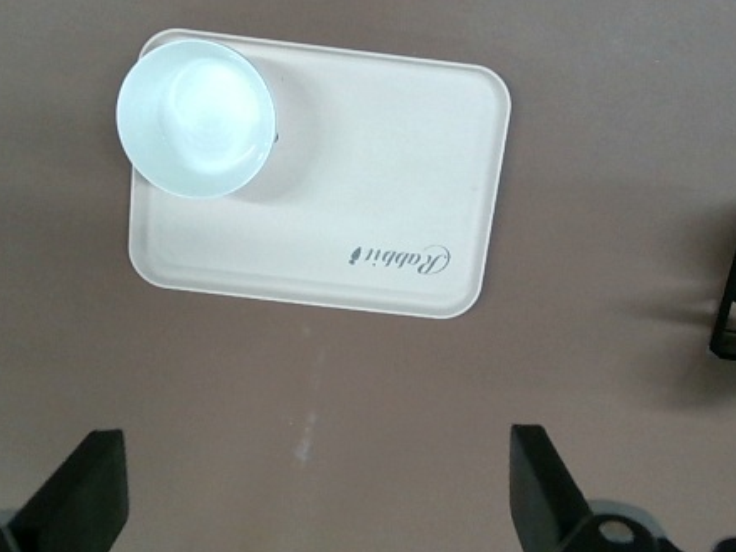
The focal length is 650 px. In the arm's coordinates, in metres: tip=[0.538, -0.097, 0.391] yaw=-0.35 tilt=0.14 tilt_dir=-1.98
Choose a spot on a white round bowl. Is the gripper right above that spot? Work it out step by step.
White round bowl: pixel (195, 114)
Where the gripper would land: (353, 162)
Offset right in the picture ≈ -0.128 m
Offset up in the picture ≈ 0.044 m
Picture right, in the arm's axes = (cos(yaw), sin(yaw)) = (cos(-0.35), sin(-0.35)) = (0.939, -0.343)
Picture up, in the arm's axes = (-sin(yaw), cos(yaw)) = (0.343, 0.939)
Move = offset right · picture right + offset up · picture up = -0.128 · (0.939, -0.343) + 0.044 · (0.343, 0.939) = (-0.105, 0.085) m
New position = tip + move = (0.538, -0.097) + (-0.105, 0.085) = (0.433, -0.012) m
Distance to move = √((-0.105)² + 0.085²) = 0.135 m
Lined up (within 0.02 m)? 0.135 ≥ 0.02, so no
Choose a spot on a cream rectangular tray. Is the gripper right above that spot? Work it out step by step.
Cream rectangular tray: pixel (366, 212)
Where the gripper would land: (353, 162)
Offset right in the picture ≈ 0.010 m
Offset up in the picture ≈ -0.043 m
Picture right, in the arm's axes = (cos(yaw), sin(yaw)) = (cos(-0.35), sin(-0.35)) = (0.939, -0.343)
Picture up, in the arm's axes = (-sin(yaw), cos(yaw)) = (0.343, 0.939)
Move = offset right · picture right + offset up · picture up = 0.010 · (0.939, -0.343) + (-0.043) · (0.343, 0.939) = (-0.005, -0.044) m
New position = tip + move = (0.538, -0.097) + (-0.005, -0.044) = (0.533, -0.141) m
Distance to move = √((-0.005)² + (-0.044)²) = 0.044 m
Lined up (within 0.02 m)? 0.044 ≥ 0.02, so no
